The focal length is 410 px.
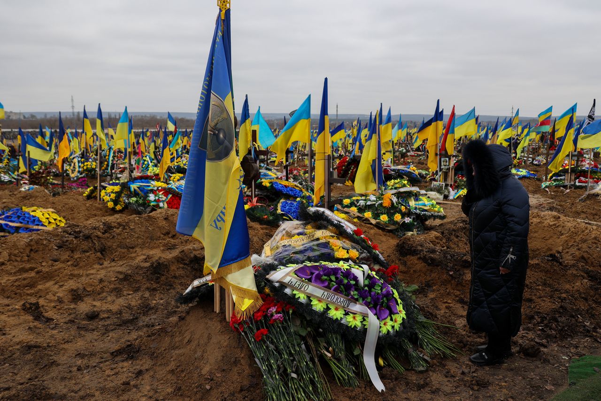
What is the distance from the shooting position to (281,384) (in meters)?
3.11

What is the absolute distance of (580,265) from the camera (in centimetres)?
580

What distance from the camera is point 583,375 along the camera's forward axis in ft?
11.2

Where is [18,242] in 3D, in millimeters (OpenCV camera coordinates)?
(-4591, 680, 6699)

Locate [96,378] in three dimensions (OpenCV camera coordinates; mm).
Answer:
(-1690, 1470, 3408)

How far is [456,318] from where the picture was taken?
4750 millimetres

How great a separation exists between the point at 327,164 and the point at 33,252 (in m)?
4.95

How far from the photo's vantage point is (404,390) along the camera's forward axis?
3.34m

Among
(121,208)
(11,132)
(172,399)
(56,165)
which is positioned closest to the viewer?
(172,399)

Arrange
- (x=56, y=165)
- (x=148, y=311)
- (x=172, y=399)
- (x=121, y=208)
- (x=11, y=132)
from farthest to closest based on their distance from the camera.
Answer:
(x=11, y=132) > (x=56, y=165) > (x=121, y=208) > (x=148, y=311) > (x=172, y=399)

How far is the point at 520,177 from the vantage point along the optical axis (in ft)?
60.7

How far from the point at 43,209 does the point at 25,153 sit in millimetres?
8918

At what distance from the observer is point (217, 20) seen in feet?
11.1

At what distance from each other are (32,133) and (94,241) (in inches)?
2028

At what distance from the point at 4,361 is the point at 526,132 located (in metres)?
31.1

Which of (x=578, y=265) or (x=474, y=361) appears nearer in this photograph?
(x=474, y=361)

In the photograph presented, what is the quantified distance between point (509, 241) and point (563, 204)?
11.0 m

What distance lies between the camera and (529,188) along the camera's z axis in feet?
53.7

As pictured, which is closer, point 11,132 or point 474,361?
point 474,361

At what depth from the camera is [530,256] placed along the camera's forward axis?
6.65 m

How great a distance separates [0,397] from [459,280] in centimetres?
523

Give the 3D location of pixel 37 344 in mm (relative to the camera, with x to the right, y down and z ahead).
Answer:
(-2498, 1366, 3912)
